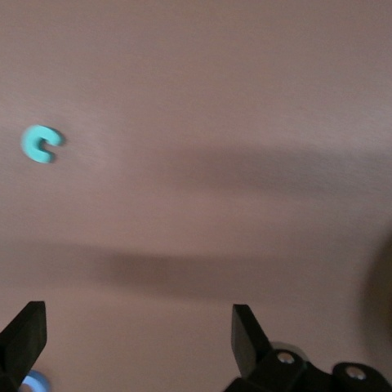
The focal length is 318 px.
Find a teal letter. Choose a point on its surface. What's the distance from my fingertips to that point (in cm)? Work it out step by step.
Where the fingertips would meet: at (139, 319), depth ≈ 16.4 cm
Teal letter: at (41, 145), depth ≈ 22.4 cm
Ahead = object depth − fingertip depth = 22.4 − 16.4 = 6.0 cm
Right of the fingertips ≈ -7.3 cm
Down from the fingertips ≈ -10.1 cm
Distance = √(ahead² + right² + down²) = √(6.0² + (-7.3)² + (-10.1)²) = 13.8 cm
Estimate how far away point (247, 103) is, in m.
0.217
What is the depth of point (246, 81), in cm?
21.5
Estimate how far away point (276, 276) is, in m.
0.235
